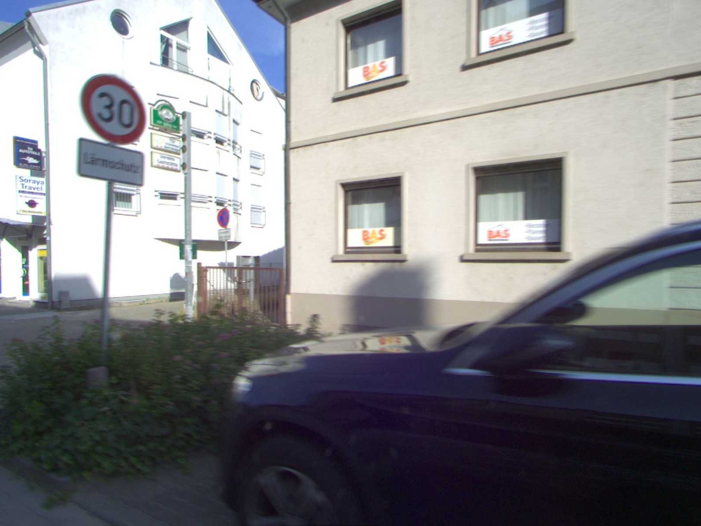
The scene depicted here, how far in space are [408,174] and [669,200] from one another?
3.87 m

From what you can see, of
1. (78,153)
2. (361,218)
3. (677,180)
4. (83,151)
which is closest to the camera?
(83,151)

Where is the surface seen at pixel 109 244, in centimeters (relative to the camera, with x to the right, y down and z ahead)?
(-901, -65, 1569)

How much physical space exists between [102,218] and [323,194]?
1074cm

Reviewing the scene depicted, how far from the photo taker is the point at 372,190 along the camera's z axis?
352 inches

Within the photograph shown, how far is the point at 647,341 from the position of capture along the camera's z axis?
8.22 feet

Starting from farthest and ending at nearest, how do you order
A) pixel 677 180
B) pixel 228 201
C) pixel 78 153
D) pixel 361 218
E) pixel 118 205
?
1. pixel 228 201
2. pixel 118 205
3. pixel 361 218
4. pixel 677 180
5. pixel 78 153

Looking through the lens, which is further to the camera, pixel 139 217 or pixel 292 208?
pixel 139 217

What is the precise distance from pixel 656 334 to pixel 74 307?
52.7 feet

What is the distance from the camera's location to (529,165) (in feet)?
23.4

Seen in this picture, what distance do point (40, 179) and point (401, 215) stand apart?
41.4 ft

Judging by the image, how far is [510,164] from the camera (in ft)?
23.6

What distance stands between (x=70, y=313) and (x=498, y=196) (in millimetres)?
12838

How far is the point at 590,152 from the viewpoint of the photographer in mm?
6555

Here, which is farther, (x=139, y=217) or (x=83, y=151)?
(x=139, y=217)

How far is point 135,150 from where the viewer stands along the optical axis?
3969 millimetres

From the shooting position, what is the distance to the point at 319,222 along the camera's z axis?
358 inches

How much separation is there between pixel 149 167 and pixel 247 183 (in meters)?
18.2

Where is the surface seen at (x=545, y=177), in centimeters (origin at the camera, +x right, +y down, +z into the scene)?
(322, -135, 731)

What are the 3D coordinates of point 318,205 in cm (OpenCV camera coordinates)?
(-68, -116, 909)

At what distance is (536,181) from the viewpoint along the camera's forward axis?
7.37 metres

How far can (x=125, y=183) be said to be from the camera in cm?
390

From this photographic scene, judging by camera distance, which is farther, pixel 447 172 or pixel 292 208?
pixel 292 208
